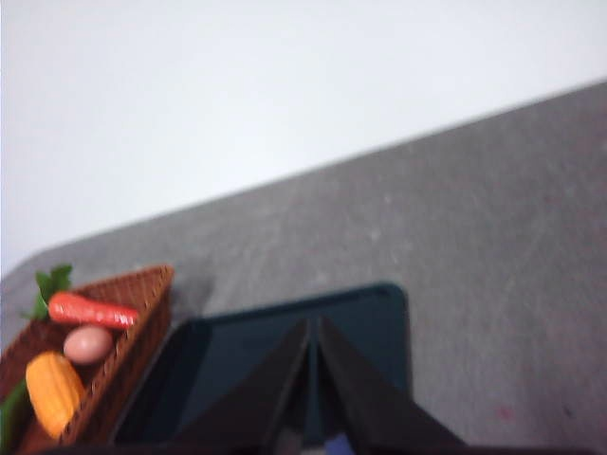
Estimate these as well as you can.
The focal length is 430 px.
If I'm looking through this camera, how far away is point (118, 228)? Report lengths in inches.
35.4 inches
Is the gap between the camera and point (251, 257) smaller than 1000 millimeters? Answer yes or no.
yes
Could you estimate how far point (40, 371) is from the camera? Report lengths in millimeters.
438 millimeters
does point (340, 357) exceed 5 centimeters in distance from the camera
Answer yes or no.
yes
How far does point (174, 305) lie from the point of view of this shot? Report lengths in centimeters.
55.1 centimeters
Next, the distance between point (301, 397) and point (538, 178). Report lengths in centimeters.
47.6 centimeters
